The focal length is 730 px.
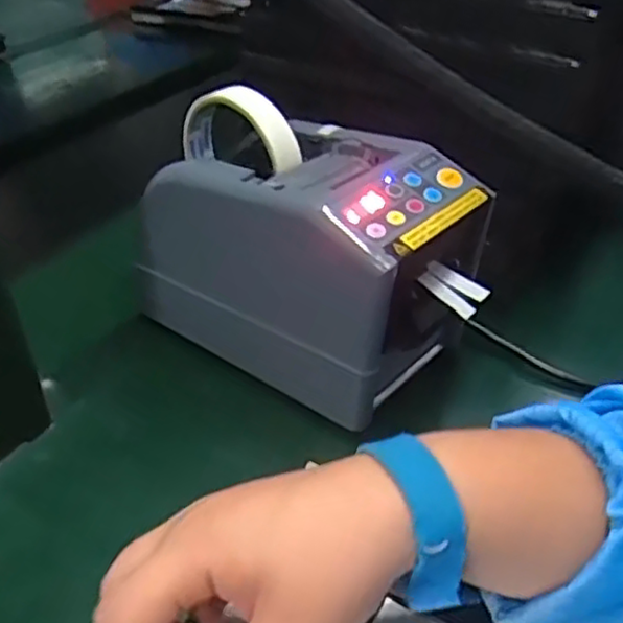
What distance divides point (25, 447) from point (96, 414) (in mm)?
45

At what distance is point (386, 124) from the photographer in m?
0.526

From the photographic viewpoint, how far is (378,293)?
1.174ft

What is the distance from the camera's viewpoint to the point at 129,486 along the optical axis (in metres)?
0.389

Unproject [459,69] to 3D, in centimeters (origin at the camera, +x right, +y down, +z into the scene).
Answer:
(9.7, -15.9, 48.4)

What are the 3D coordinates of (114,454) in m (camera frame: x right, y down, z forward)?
(-0.112, 0.081, 0.409)

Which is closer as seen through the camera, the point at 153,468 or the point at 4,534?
the point at 4,534

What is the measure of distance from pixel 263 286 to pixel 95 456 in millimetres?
135

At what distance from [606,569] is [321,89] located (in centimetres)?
38.4

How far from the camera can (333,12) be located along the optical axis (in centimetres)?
50.9

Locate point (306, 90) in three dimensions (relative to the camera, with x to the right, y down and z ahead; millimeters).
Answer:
(-4, -161, 536)

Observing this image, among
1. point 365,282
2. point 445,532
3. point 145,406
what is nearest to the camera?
point 445,532

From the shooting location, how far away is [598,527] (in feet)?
0.862

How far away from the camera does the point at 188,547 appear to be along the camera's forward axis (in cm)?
23.9

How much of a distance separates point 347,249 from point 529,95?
201 millimetres

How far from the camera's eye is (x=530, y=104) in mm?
478

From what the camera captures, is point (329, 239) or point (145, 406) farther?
point (145, 406)

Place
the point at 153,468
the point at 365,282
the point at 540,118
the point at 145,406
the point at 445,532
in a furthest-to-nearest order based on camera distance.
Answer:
the point at 540,118, the point at 145,406, the point at 153,468, the point at 365,282, the point at 445,532

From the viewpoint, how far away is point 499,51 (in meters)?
0.465

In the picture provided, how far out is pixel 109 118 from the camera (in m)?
1.193

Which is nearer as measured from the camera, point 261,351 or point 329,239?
point 329,239

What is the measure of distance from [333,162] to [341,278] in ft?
0.315

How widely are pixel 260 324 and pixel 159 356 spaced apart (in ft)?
0.298
